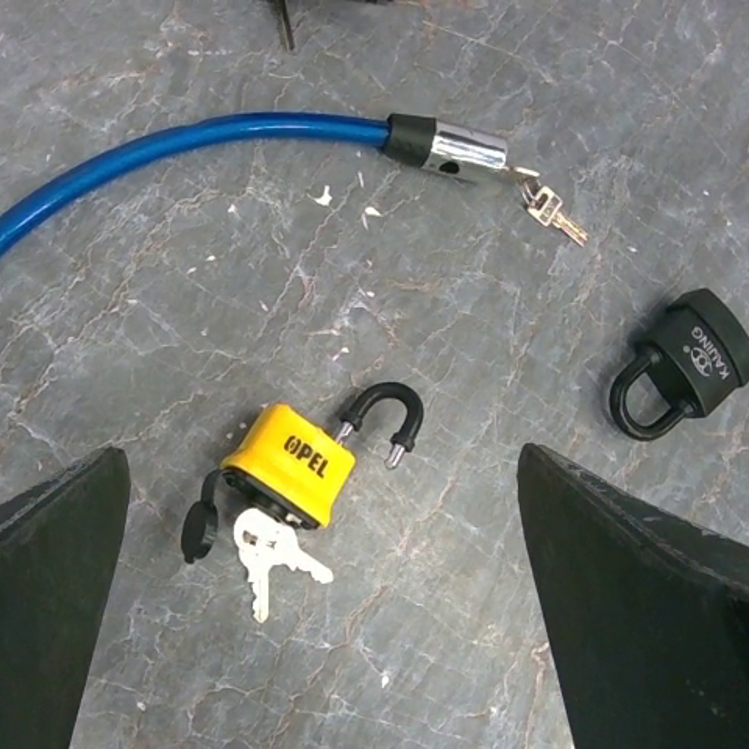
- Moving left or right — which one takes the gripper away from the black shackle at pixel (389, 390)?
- left
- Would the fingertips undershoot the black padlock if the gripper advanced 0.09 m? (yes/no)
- yes
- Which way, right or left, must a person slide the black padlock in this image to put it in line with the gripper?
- left
